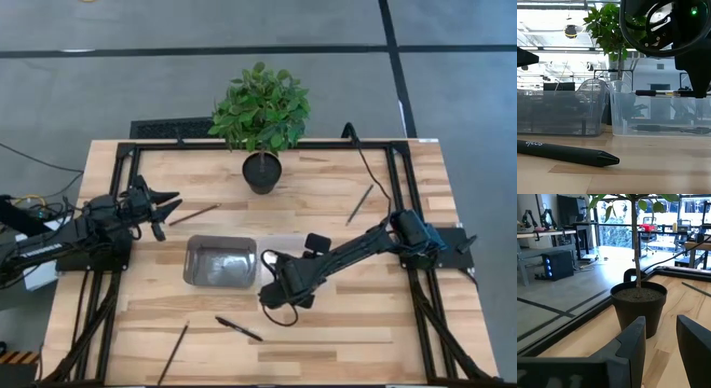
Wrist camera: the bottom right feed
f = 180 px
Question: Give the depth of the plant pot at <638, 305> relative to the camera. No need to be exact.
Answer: about 32 centimetres

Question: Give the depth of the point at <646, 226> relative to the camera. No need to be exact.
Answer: about 374 centimetres

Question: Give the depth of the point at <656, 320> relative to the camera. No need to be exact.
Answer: about 36 centimetres

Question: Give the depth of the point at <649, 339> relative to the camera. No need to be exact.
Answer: about 37 centimetres

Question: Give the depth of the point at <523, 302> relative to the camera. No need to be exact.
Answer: about 269 centimetres

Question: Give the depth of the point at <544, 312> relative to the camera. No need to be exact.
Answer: about 234 centimetres

